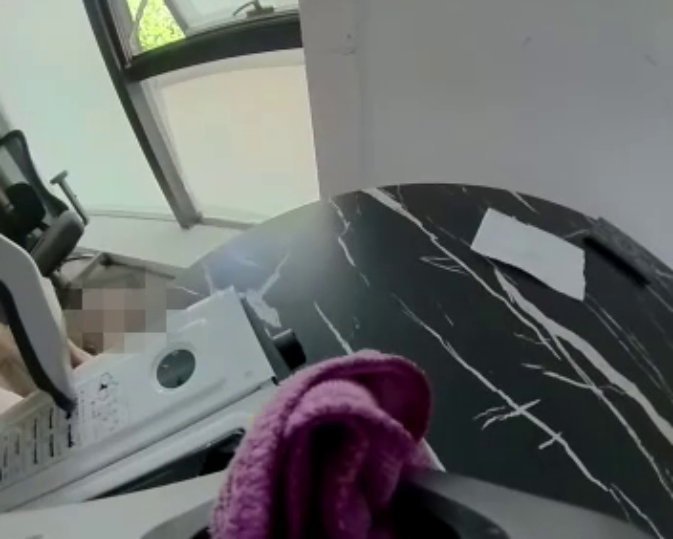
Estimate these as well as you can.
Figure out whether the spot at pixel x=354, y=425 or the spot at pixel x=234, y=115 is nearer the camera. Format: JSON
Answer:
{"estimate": "spot at pixel x=354, y=425"}
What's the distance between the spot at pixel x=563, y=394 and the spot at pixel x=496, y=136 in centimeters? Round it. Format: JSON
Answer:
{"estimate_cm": 52}
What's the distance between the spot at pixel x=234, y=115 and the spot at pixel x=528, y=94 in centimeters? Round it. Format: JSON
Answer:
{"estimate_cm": 99}
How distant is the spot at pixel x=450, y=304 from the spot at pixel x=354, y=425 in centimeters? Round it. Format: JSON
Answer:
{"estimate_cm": 21}
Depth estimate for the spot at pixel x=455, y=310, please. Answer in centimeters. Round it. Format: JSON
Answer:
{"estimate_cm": 25}
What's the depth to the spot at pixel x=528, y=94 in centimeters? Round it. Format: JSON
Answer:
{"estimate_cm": 45}
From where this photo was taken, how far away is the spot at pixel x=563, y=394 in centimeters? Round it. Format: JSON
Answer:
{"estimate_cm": 18}
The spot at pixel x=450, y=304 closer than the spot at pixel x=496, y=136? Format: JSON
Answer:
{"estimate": true}
